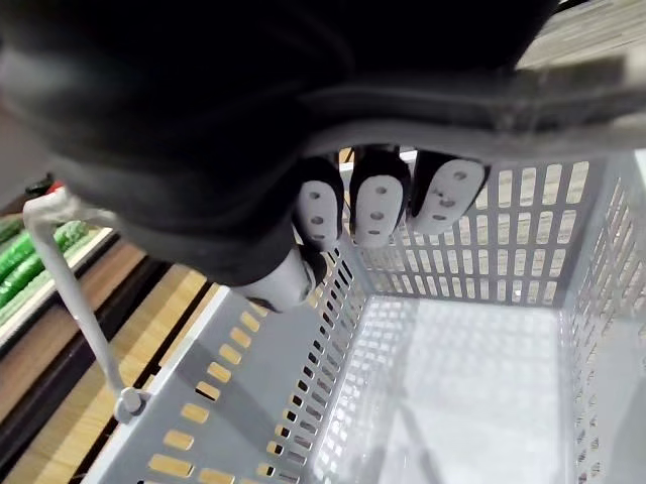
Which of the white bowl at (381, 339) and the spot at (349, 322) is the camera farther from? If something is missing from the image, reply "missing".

missing

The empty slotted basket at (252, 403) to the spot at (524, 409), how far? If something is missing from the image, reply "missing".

About 22.3 centimeters.

